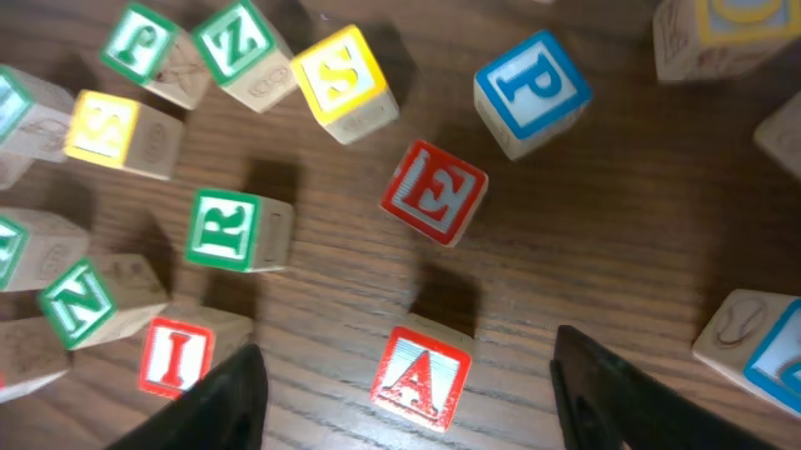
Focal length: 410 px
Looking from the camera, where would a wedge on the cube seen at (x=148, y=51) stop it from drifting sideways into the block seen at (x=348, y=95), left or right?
Right.

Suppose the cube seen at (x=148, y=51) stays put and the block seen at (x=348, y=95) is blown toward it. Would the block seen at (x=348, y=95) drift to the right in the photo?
No.

